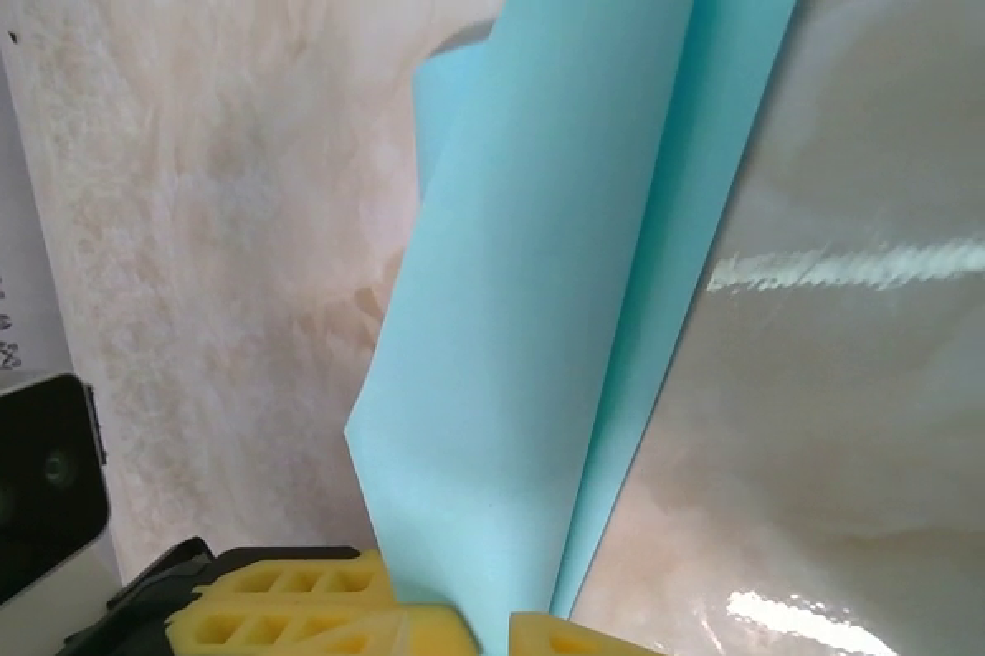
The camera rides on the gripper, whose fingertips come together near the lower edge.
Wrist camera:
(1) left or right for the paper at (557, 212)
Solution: Right.
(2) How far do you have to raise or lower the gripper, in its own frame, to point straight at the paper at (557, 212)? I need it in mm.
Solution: Up by 55mm.
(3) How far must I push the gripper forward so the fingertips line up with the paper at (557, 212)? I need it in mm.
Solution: 32mm.
